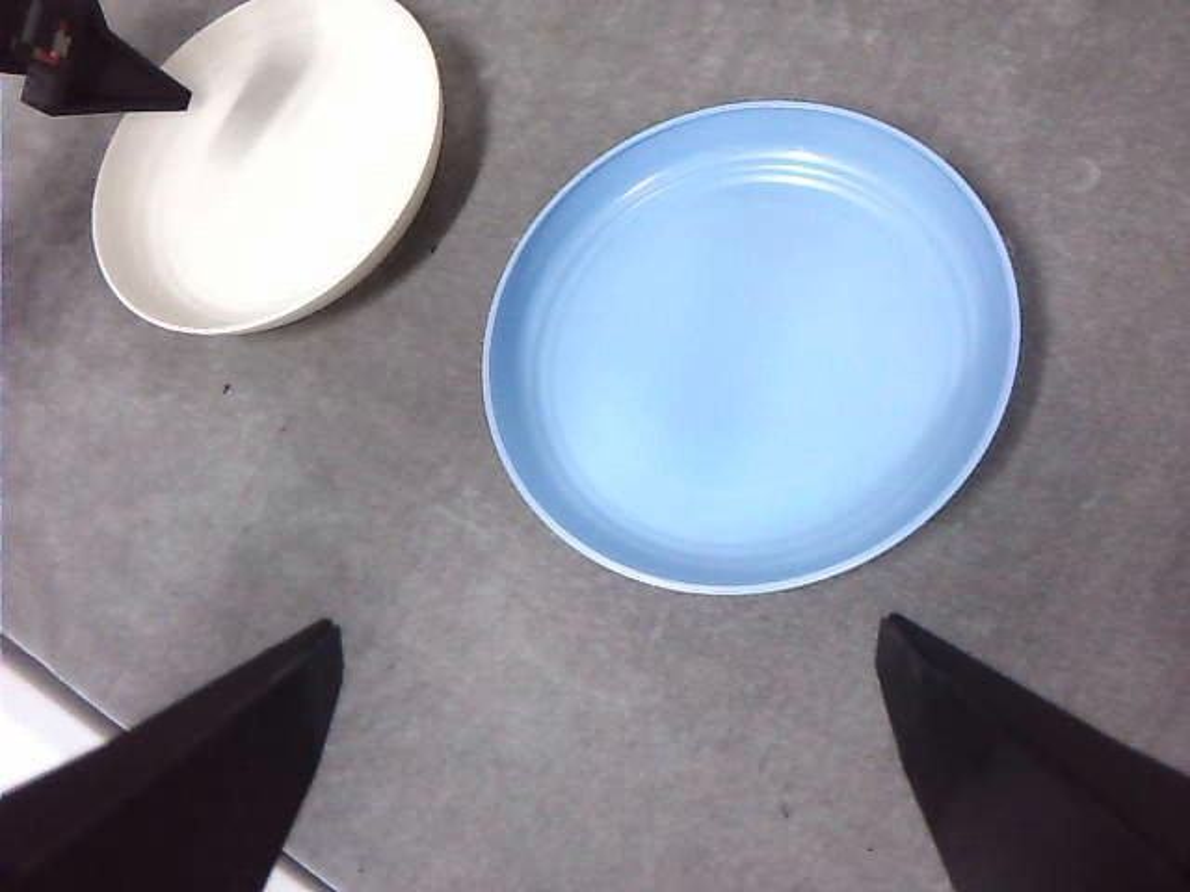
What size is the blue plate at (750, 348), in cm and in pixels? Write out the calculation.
True span ≈ 19.7 cm
Opposite edges: (486, 347), (1018, 347)
Apparent span = 1018 - 486 = 532 px
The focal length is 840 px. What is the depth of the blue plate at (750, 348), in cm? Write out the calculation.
Depth = focal length × true span / apparent span = 840 × 19.7 / 532 = 31.1 cm
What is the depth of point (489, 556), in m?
0.343
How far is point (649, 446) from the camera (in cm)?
33.3
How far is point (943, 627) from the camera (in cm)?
28.8
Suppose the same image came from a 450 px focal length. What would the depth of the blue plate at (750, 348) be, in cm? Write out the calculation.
Depth = focal length × true span / apparent span = 450 × 19.7 / 532 = 16.7 cm
